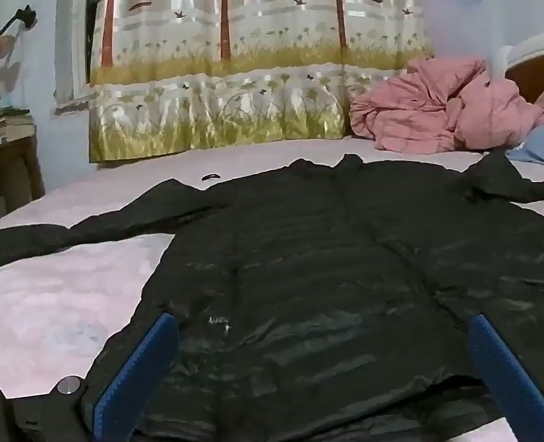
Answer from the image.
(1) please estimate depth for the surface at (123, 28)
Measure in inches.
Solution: Approximately 47.8 inches
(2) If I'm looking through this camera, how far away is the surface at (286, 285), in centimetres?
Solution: Approximately 26.7 centimetres
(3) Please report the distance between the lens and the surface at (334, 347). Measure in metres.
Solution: Approximately 0.197 metres
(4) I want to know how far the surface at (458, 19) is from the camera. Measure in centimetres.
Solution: Approximately 126.7 centimetres
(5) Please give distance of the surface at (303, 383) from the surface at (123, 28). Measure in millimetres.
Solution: Approximately 1540 millimetres
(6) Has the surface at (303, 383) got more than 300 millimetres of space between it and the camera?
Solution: No
